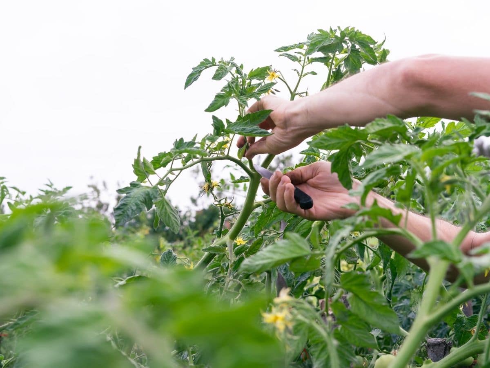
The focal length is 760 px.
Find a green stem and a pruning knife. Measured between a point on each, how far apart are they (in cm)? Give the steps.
Green stem: at (242, 214), depth ≈ 132.4 cm
Pruning knife: at (298, 191), depth ≈ 123.4 cm
Offset across the image ≈ 9.9 cm
Depth offset = 132.4 − 123.4 = 9.0 cm
Distance = √(offset across the image² + depth offset²) = √(9.9² + 9.0²) = 13.4 cm
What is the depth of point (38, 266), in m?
0.658
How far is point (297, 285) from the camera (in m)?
1.245
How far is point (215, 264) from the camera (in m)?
1.301
